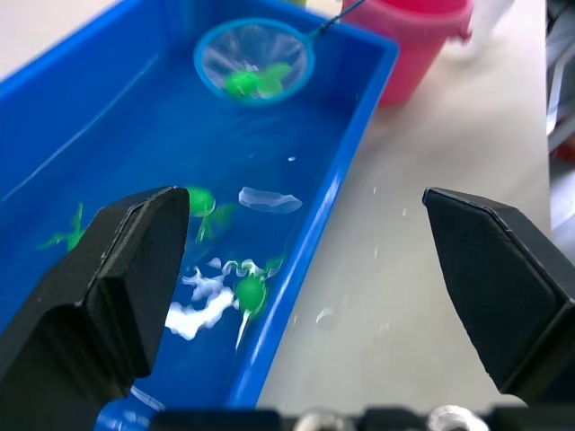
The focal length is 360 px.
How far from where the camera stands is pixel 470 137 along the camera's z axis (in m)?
0.341

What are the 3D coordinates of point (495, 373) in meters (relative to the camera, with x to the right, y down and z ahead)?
(0.041, 0.032, 0.069)

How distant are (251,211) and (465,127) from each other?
0.244 meters

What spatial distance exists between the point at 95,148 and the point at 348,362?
22.1cm

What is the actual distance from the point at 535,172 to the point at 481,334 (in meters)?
0.321

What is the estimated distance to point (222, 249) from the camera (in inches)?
8.78

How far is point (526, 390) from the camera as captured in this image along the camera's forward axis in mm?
64

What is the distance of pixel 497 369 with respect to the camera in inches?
2.71

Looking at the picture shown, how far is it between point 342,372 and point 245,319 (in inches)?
2.56

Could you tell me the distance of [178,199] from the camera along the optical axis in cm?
8.9

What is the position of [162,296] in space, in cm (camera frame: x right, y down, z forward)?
(-2.7, 1.7, 7.5)

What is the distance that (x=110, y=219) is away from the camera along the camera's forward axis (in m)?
0.068

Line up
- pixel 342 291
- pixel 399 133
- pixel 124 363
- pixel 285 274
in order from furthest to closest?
pixel 399 133, pixel 342 291, pixel 285 274, pixel 124 363

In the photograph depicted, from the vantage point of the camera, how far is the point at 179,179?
24.5cm

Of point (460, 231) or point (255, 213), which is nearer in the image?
point (460, 231)

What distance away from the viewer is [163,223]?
0.077 meters

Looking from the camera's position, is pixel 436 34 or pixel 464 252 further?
pixel 436 34

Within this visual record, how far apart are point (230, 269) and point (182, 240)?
0.127 m

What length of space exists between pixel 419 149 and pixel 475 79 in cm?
15.5

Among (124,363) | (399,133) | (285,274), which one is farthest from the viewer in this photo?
(399,133)

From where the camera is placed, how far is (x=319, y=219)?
18.6 cm

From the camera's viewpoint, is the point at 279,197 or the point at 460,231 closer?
the point at 460,231

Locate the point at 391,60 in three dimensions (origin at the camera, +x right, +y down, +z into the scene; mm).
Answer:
(77, -114, 259)
